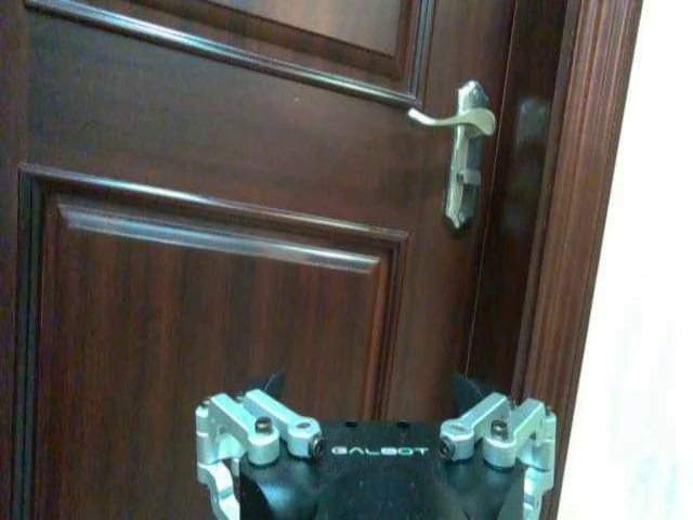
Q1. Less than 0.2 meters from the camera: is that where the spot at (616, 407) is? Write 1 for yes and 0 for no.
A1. 0

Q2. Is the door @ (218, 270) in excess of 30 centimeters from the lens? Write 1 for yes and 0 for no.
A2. 1

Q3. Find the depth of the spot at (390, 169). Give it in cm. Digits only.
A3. 45.8

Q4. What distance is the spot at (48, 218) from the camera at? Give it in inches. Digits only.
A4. 15.1

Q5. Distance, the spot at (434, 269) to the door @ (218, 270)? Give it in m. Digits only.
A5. 0.285

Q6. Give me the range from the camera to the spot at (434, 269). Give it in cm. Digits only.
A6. 48.5

